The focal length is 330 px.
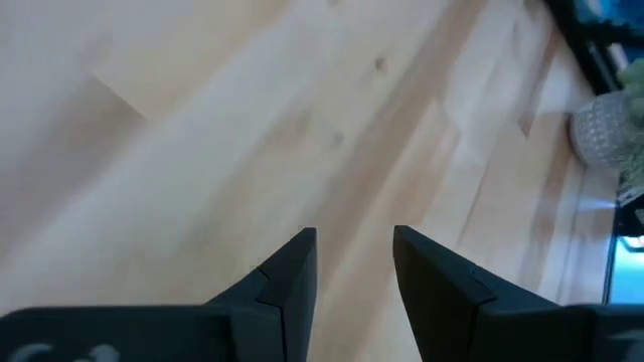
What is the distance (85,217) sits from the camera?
13.6 cm

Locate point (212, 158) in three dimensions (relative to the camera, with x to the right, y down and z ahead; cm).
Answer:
(-5.8, -1.4, 16.8)

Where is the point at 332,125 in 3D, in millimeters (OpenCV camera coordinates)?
(5, -39, 214)

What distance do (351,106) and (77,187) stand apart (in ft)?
0.529

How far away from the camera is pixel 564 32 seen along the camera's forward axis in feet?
1.523

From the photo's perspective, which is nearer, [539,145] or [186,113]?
[186,113]

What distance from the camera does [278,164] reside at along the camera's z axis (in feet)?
0.618

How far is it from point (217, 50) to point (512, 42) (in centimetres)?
35.2

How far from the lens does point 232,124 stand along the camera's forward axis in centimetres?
17.6

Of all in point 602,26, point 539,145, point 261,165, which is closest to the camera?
point 261,165

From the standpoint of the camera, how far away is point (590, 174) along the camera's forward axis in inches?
18.28

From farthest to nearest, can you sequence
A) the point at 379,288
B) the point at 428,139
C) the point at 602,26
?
the point at 602,26 > the point at 428,139 > the point at 379,288

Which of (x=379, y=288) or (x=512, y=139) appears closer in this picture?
(x=379, y=288)

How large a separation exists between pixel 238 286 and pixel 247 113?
0.436 feet

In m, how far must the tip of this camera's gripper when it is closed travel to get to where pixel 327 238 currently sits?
0.093

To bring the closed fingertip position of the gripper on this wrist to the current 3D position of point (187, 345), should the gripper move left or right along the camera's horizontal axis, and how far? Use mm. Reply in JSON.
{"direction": "left", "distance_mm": 26}

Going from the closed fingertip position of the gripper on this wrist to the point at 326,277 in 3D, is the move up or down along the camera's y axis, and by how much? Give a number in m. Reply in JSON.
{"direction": "down", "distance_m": 0.037}

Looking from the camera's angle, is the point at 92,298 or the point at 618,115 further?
the point at 618,115

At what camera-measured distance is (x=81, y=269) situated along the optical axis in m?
0.133

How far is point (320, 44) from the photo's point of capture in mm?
216

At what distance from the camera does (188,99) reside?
0.540 feet

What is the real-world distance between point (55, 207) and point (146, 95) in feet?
0.203

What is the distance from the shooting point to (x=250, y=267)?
17.2cm

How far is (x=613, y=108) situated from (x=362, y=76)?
13.74 inches

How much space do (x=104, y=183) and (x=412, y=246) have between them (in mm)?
132

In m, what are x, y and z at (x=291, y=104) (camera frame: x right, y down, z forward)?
(-0.021, -0.049, 0.198)

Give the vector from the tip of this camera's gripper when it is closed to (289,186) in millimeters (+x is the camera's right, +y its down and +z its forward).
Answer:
(-31, -18, 81)
